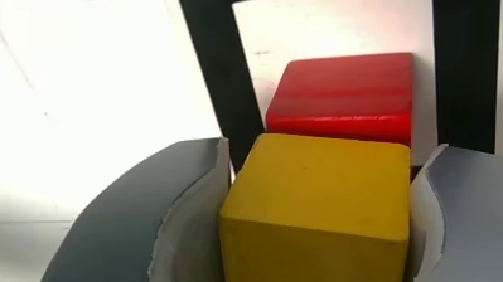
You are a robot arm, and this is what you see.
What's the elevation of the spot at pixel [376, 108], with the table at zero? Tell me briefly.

It's 36 mm up.

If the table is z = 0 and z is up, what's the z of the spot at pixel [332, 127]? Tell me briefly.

Its height is 41 mm.

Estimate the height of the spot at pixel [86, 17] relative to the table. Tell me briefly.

Its height is 0 mm.

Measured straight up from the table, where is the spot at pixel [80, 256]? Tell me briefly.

It's 110 mm up.

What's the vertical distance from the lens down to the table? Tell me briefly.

It's 159 mm up.

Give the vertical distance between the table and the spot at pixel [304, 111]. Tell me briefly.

Its height is 36 mm.

